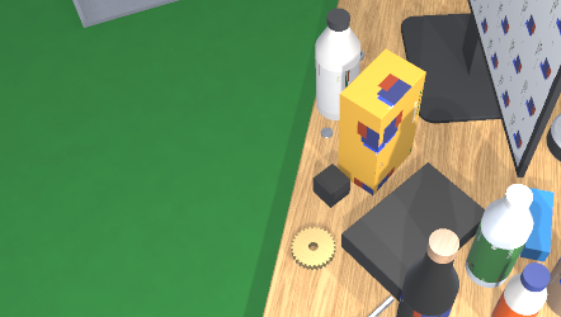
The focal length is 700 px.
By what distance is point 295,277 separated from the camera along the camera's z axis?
35.51 inches

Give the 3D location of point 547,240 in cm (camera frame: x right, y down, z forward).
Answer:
(35.0, 10.7, 87.7)

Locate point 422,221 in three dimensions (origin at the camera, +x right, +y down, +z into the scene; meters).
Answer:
(0.185, 0.082, 0.894)

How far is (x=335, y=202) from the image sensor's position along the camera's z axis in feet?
3.132

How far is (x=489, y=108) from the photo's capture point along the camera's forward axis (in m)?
1.027

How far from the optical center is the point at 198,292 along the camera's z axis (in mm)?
1557

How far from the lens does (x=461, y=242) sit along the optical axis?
89.0 centimetres

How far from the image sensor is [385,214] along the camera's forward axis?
902 mm

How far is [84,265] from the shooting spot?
5.289 feet

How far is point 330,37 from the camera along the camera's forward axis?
36.35 inches

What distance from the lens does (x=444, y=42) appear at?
1107mm

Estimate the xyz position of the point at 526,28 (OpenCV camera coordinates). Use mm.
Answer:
(277, -148, 765)
